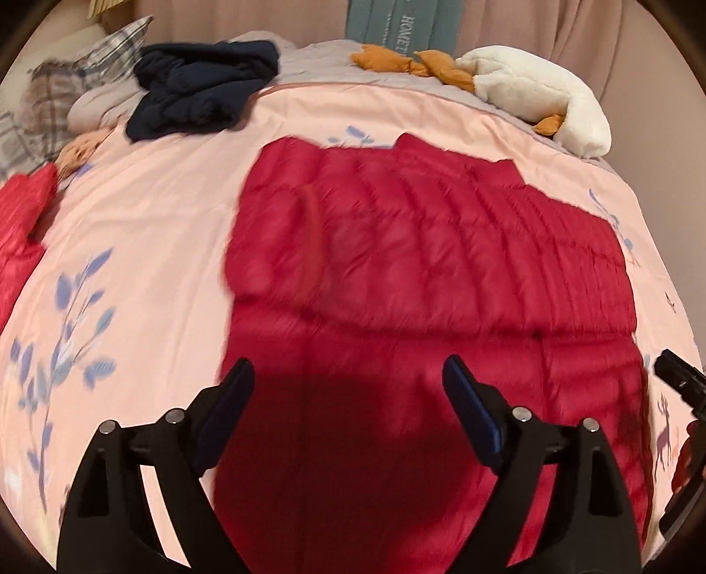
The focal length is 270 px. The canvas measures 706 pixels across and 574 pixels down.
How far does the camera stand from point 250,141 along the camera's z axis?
0.346 meters

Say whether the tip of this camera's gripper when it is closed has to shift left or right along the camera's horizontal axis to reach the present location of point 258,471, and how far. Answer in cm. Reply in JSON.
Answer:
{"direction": "left", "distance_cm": 4.6}

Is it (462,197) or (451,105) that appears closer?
(462,197)

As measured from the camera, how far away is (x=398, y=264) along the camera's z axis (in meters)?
0.182

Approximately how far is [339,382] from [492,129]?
20.22 inches

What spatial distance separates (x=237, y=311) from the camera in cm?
16.9

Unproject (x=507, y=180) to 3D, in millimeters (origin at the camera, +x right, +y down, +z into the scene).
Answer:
(208, -142, 297)

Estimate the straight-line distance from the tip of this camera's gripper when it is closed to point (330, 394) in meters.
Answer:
0.026

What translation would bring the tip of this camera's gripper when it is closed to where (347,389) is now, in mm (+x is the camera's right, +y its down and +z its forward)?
(-1, 20, 11)

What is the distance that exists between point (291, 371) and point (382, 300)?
2.77 inches

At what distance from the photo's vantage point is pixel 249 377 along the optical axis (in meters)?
0.102

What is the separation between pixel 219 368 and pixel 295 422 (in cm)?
5.7

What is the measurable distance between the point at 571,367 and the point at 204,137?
55.6 cm

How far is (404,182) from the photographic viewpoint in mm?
229

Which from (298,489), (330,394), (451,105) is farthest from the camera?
(451,105)

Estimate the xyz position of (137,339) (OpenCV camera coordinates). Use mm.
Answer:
(-166, 40, 162)

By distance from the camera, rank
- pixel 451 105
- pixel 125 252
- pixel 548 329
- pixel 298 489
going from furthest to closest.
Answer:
1. pixel 451 105
2. pixel 125 252
3. pixel 548 329
4. pixel 298 489

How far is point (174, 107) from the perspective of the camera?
0.308 metres

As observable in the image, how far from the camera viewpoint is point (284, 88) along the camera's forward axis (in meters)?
0.379

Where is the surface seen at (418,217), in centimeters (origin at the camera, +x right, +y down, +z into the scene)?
(5.4, -5.5, 20.5)

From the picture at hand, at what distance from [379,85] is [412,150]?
20.3 centimetres

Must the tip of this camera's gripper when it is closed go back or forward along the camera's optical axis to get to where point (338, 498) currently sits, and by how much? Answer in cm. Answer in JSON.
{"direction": "back", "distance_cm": 2.5}

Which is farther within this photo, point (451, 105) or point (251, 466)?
point (451, 105)

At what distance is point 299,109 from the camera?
0.394 metres

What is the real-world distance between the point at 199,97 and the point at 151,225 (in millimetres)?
247

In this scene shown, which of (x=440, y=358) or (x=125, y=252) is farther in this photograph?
(x=125, y=252)

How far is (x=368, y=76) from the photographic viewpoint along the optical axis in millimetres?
452
